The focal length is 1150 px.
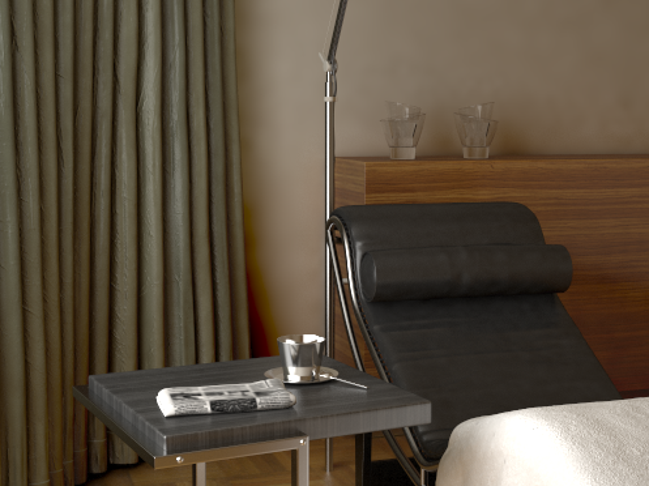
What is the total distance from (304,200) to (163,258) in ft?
2.35

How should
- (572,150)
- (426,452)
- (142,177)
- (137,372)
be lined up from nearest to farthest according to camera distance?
1. (137,372)
2. (426,452)
3. (142,177)
4. (572,150)

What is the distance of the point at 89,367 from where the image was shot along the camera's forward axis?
3315 mm

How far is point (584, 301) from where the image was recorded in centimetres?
392

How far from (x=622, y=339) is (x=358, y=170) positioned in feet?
3.68

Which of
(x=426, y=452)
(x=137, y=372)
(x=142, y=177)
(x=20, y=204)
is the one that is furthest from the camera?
(x=142, y=177)

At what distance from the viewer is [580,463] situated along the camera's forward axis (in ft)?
6.29

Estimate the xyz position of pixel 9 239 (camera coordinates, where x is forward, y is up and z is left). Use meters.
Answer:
(2.82, 0.01, 0.76)

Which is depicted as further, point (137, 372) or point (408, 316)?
point (408, 316)

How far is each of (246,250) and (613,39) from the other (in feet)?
5.31

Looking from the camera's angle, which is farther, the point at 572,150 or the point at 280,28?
the point at 572,150

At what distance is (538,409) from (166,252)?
1655mm

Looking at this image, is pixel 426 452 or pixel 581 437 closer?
pixel 581 437

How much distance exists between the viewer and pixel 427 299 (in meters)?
3.01

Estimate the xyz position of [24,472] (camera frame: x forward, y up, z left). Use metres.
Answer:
(2.89, -0.57, 0.74)

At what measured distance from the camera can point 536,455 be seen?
2.00m

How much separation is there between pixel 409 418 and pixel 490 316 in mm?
914

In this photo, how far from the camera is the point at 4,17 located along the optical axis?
9.06 feet

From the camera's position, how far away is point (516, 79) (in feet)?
13.9

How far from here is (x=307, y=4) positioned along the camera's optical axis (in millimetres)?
3977

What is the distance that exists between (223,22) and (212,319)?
938mm

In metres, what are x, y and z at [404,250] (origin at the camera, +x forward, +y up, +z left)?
(2.94, -0.02, -0.20)

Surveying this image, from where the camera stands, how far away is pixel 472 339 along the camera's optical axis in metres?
2.91
